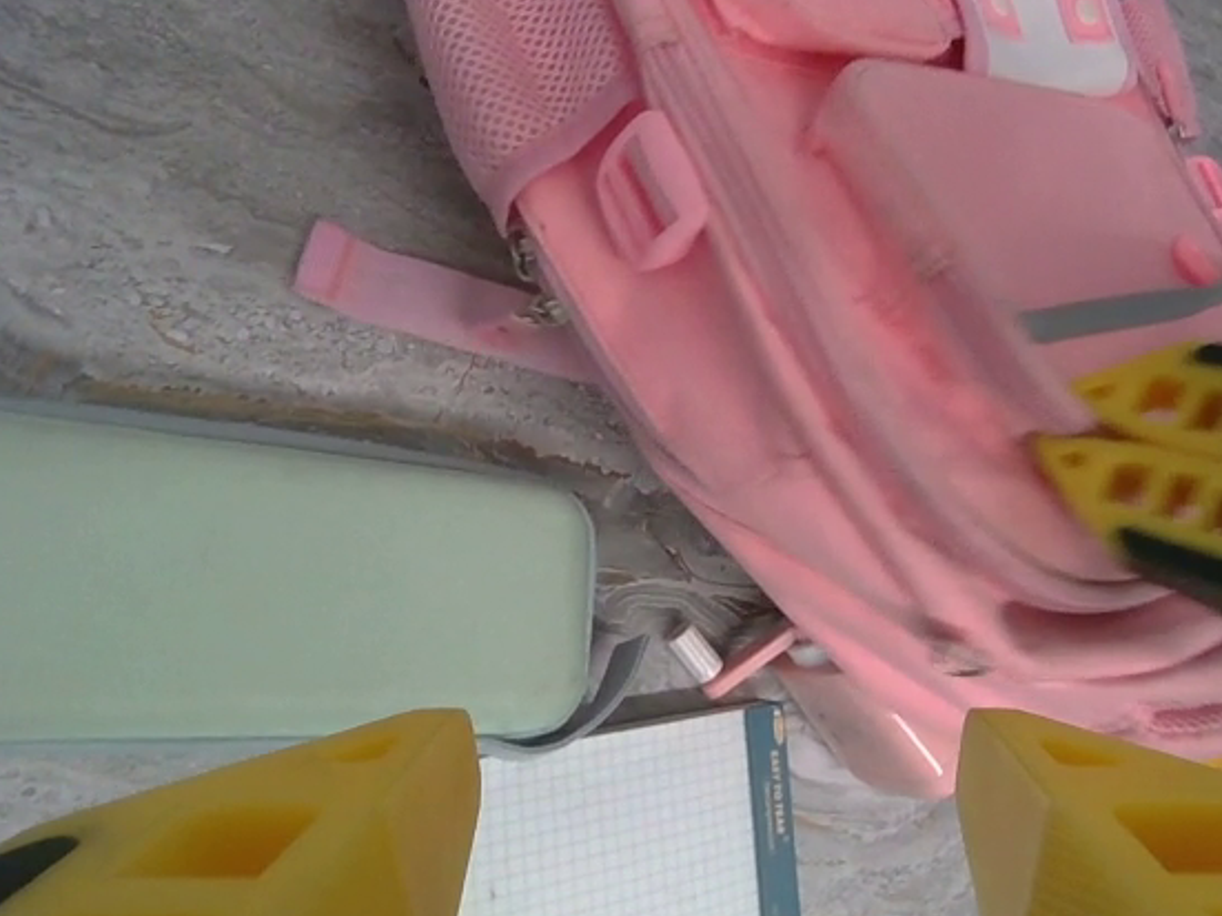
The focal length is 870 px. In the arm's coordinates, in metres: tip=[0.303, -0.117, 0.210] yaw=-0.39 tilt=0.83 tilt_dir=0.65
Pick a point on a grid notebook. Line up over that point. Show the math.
Grid notebook: at (617, 841)
Where the gripper would land: (429, 694)
Offset right in the picture ≈ 0.069 m
Offset up in the picture ≈ -0.049 m
Picture right, in the arm's axes = (cos(yaw), sin(yaw)) = (cos(-0.39), sin(-0.39)) = (0.925, -0.380)
Picture up, in the arm's axes = (-sin(yaw), cos(yaw)) = (0.380, 0.925)
Move = offset right × picture right + offset up × picture up = 0.069 × (0.925, -0.380) + (-0.049) × (0.380, 0.925) = (0.045, -0.072) m
New position = tip + move = (0.303, -0.117) + (0.045, -0.072) = (0.348, -0.189) m
Length of the move = √(0.045² + (-0.072)²) = 0.085 m
Lined up before the move (within 0.02 m)? 0.085 ≥ 0.02, so no
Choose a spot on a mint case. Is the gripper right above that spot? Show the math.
Mint case: at (251, 575)
Where the gripper would land: (429, 694)
Offset right in the picture ≈ -0.044 m
Offset up in the picture ≈ 0.028 m
Picture right, in the arm's axes = (cos(yaw), sin(yaw)) = (cos(-0.39), sin(-0.39)) = (0.925, -0.380)
Picture up, in the arm's axes = (-sin(yaw), cos(yaw)) = (0.380, 0.925)
Move = offset right × picture right + offset up × picture up = -0.044 × (0.925, -0.380) + 0.028 × (0.380, 0.925) = (-0.030, 0.043) m
New position = tip + move = (0.303, -0.117) + (-0.030, 0.043) = (0.273, -0.074) m
Length of the move = √((-0.030)² + 0.043²) = 0.052 m
Lined up (within 0.02 m)? 0.052 ≥ 0.02, so no
